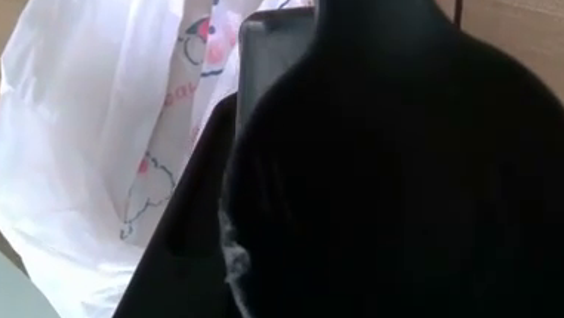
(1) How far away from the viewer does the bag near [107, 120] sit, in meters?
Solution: 0.411 meters
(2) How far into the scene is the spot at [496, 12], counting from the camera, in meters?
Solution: 0.335 meters
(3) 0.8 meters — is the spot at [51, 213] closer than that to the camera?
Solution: yes
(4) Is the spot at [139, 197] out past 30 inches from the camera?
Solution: no
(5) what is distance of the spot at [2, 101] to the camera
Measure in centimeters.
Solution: 37.5 centimeters
